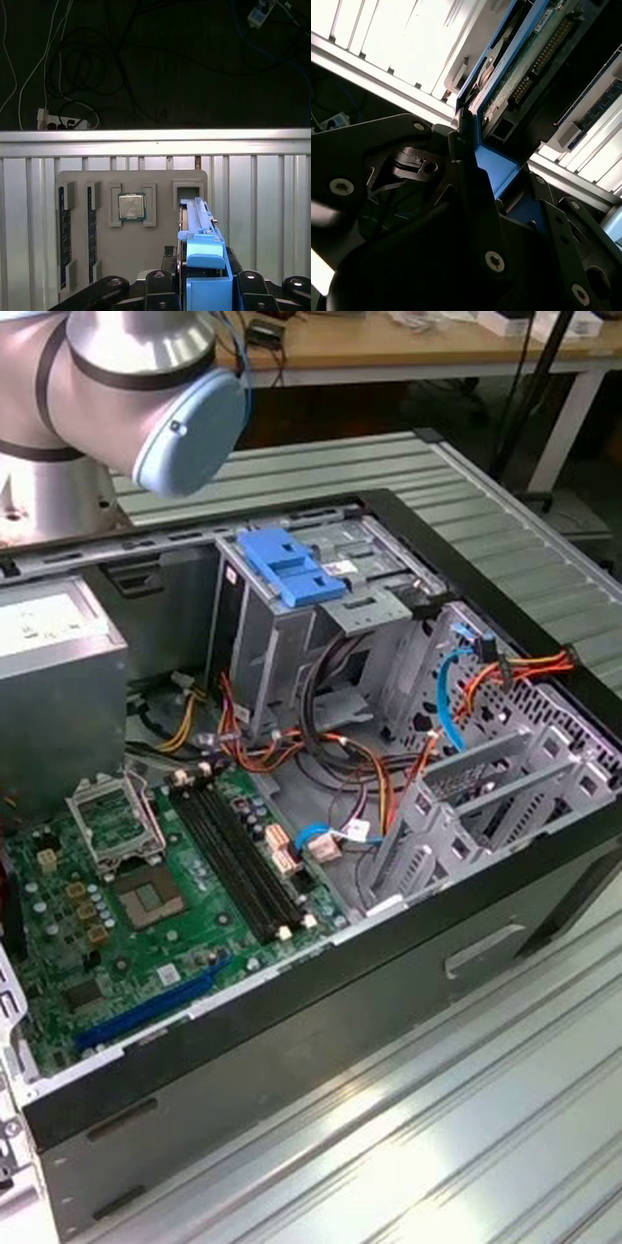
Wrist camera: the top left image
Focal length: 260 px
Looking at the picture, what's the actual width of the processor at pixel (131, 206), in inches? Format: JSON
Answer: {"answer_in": 1.4}
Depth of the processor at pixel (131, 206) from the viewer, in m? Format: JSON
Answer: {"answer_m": 0.343}
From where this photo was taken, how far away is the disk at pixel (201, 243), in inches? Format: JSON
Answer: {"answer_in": 5.1}
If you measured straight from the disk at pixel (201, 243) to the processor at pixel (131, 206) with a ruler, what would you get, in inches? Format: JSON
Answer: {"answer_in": 9.0}
